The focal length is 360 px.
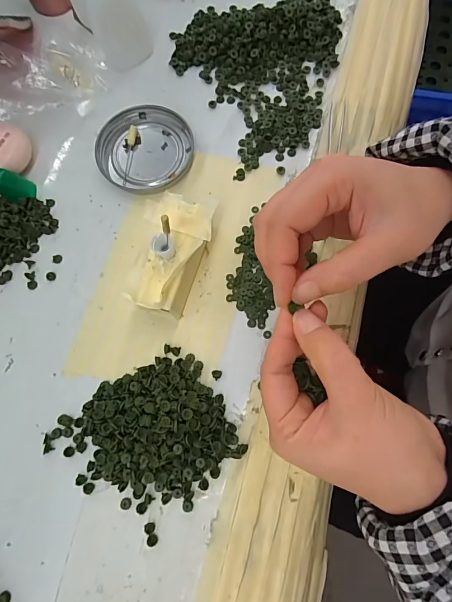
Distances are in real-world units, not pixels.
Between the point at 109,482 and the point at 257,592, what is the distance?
0.382 feet

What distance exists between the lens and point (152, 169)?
30.8cm

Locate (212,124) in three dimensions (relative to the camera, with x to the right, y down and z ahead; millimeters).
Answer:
(-10, -153, 312)

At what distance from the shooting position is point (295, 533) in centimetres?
23.4

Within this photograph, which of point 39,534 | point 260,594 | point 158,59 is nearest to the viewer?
point 260,594

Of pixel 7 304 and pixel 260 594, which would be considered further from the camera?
pixel 7 304

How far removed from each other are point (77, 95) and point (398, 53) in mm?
285

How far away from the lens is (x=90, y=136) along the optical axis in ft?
1.051

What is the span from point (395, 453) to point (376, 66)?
1.014 feet

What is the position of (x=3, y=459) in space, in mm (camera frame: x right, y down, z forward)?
(-151, 109, 268)

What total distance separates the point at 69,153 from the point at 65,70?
0.083 meters

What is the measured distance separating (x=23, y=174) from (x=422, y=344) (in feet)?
1.406

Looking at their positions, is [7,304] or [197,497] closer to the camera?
[197,497]

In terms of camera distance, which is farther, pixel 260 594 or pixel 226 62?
pixel 226 62

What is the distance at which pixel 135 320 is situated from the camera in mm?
282

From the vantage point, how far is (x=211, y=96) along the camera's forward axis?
1.044 ft

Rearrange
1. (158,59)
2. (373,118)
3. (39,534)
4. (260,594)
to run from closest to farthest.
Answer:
(260,594) < (39,534) < (373,118) < (158,59)

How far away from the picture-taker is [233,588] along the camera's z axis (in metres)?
0.230

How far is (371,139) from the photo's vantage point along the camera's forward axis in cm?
29.0

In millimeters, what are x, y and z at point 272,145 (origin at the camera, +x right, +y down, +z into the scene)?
(40, -131, 300)

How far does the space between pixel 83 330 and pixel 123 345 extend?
33mm

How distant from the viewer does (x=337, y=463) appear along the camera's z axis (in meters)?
0.179

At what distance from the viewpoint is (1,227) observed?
298mm
